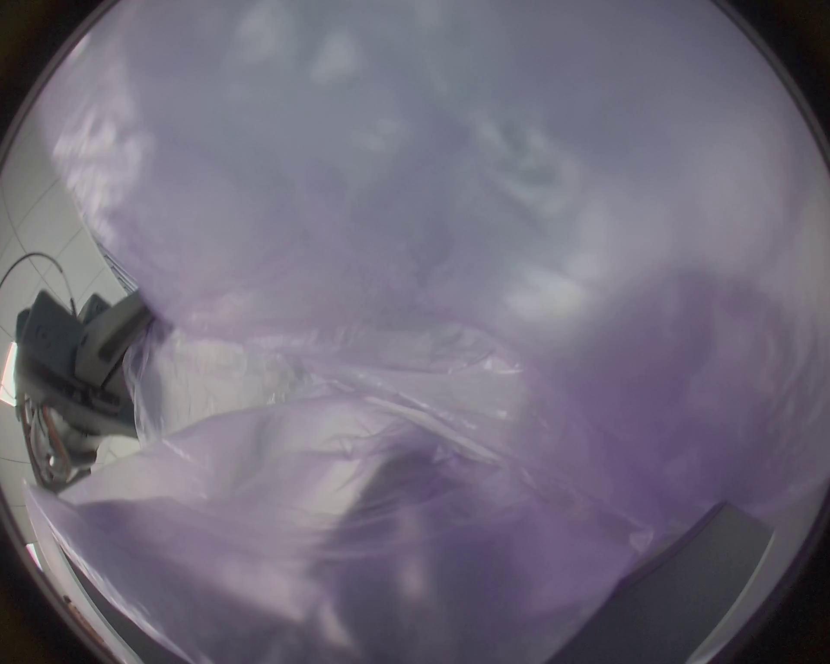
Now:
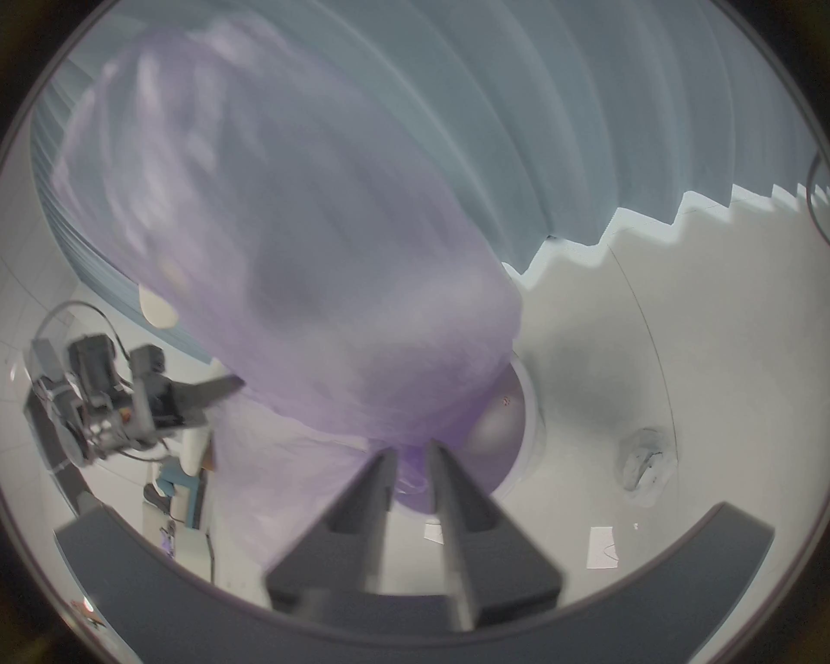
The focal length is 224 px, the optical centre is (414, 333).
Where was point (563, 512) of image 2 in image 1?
out of view
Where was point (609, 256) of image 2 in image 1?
out of view
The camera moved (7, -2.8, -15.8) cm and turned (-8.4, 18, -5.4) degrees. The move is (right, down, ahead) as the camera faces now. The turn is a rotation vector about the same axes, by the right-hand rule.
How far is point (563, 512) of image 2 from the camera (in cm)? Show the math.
Same point in image 1: out of view, so can't triangulate
Depth ≈ 25.4 cm
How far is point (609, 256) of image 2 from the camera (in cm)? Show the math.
Same point in image 1: out of view, so can't triangulate
Depth ≈ 36.6 cm
